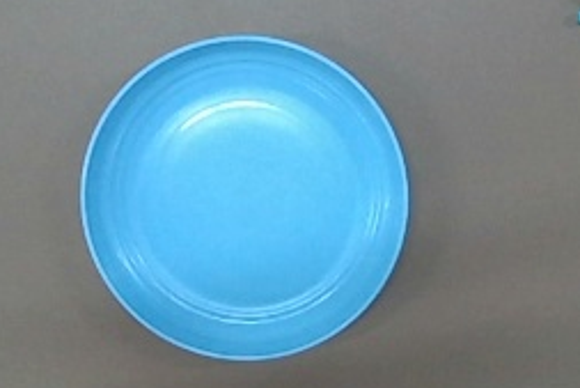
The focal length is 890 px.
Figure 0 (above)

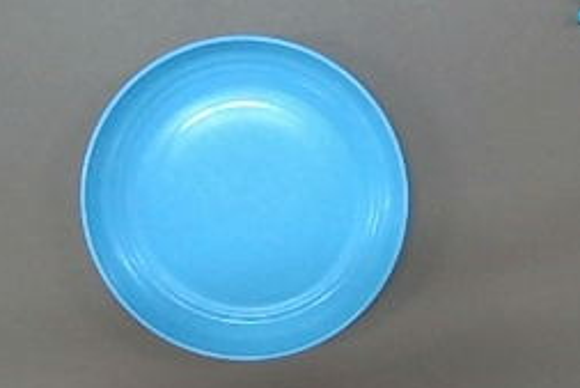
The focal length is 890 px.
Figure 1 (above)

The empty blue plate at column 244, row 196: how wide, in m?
0.20m
